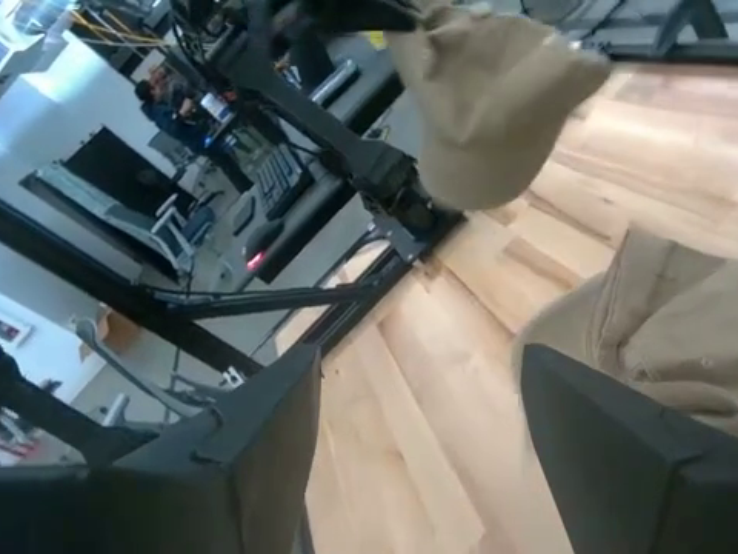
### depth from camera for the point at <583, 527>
0.081 m

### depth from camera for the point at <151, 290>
0.715 m

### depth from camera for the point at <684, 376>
0.365 m

